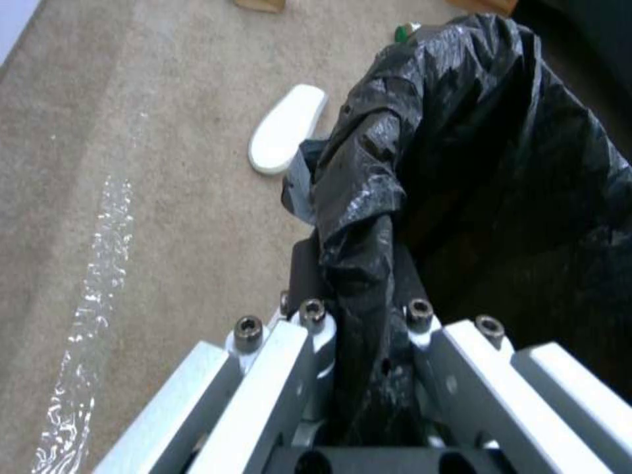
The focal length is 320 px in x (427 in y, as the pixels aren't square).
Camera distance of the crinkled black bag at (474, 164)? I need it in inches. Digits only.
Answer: 7.0
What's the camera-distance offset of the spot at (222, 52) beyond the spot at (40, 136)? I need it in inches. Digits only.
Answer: 9.2
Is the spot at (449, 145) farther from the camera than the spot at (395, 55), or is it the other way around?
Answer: spot at (449, 145)
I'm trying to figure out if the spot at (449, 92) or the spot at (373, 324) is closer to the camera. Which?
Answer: spot at (373, 324)
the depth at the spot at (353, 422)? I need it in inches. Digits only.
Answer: 3.7
